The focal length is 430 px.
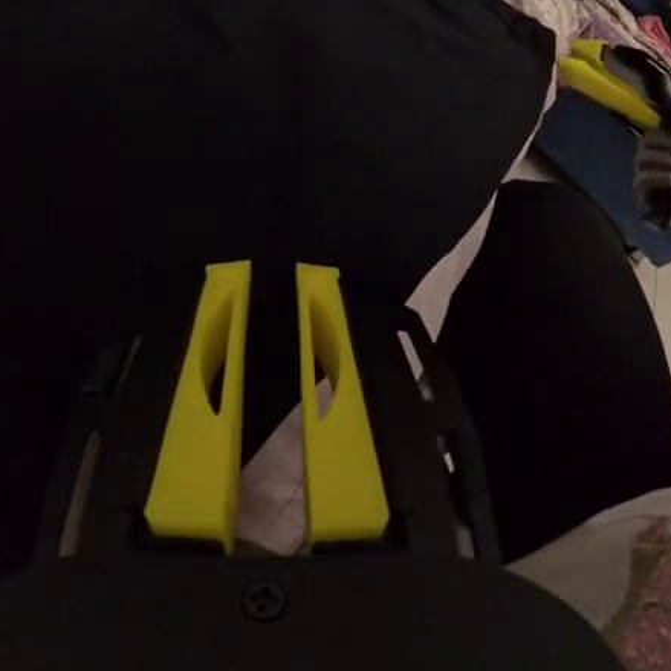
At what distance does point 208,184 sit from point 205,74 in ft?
0.285

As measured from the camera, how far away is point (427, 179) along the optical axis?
12.05 inches

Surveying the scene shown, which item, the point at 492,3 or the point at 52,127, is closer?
the point at 52,127

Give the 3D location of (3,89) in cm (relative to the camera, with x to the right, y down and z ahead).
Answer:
(-20.3, -14.8, 18.6)

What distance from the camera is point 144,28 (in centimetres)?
23.0

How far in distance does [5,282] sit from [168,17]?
0.219m

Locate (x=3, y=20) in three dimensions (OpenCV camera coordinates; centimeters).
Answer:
(-22.7, -21.5, 18.7)

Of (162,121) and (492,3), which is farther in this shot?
(492,3)

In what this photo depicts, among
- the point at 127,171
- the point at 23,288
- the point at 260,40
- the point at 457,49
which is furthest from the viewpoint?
the point at 457,49

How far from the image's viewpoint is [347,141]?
0.929ft

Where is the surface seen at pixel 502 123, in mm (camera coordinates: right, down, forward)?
(161, -189, 358)

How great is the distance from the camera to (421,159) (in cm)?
30.8

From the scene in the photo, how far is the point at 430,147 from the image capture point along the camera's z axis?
1.032 feet

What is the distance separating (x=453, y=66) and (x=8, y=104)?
371 millimetres

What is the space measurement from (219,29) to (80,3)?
0.107m

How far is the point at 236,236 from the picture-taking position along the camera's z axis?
0.239m

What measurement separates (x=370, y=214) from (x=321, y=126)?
72mm

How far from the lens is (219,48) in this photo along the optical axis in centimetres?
25.2

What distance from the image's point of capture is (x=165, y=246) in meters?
0.220

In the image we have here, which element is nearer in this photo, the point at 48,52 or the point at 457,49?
the point at 48,52

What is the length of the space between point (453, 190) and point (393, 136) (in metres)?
0.061

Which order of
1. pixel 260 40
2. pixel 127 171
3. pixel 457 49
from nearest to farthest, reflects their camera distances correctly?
pixel 127 171 < pixel 260 40 < pixel 457 49

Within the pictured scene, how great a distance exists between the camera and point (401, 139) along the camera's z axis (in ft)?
0.997
